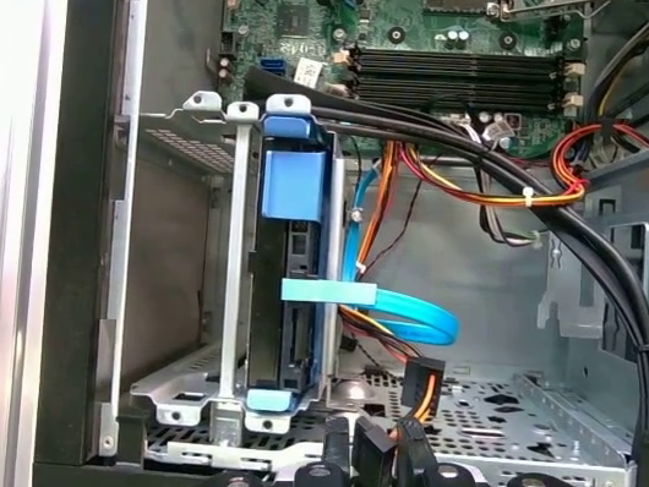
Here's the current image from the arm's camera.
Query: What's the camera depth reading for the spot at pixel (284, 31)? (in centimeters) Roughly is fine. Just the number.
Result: 33
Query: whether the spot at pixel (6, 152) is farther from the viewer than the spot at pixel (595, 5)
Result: Yes
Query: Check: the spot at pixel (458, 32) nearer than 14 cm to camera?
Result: No
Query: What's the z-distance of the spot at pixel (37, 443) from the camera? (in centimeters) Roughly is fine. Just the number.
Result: 18
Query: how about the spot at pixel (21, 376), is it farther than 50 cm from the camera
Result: No
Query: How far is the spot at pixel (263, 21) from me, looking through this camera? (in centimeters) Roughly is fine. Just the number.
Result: 34
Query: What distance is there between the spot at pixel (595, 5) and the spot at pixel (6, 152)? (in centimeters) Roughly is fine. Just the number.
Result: 42
